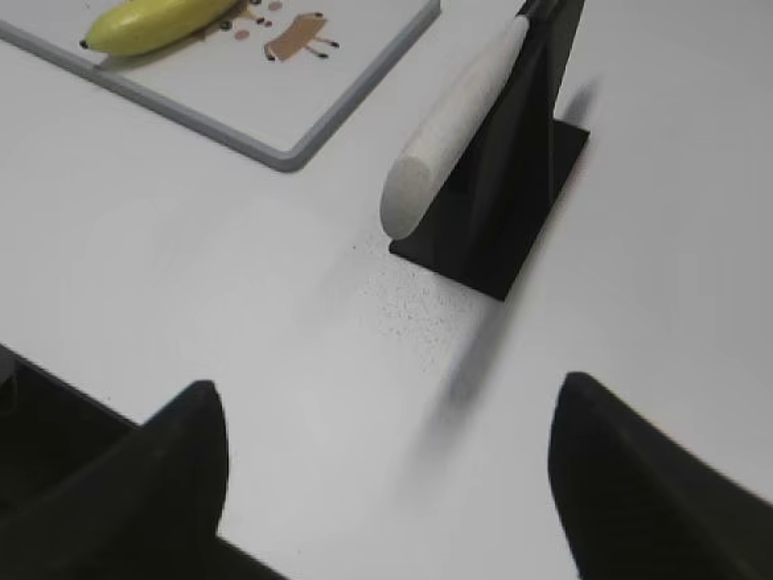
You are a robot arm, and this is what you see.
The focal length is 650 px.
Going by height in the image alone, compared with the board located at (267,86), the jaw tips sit lower.
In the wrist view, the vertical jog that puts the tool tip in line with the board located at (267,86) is 14 mm up.
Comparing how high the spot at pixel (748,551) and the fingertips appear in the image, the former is lower.
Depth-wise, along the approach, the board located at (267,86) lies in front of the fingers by 395 mm.
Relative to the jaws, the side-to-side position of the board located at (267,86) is 84 mm to the left.
